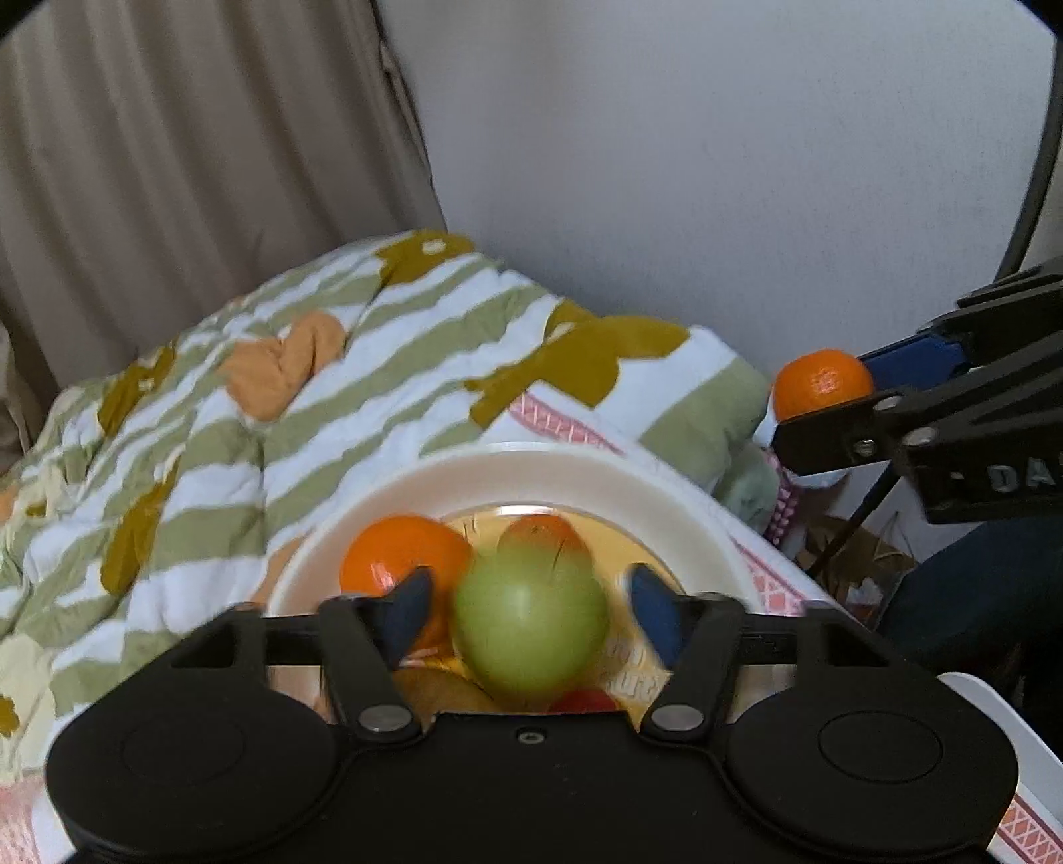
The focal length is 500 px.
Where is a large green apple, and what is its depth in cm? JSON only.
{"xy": [529, 625], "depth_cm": 14.9}
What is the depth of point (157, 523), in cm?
48.2
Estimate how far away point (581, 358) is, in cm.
45.6
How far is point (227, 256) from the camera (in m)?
0.981
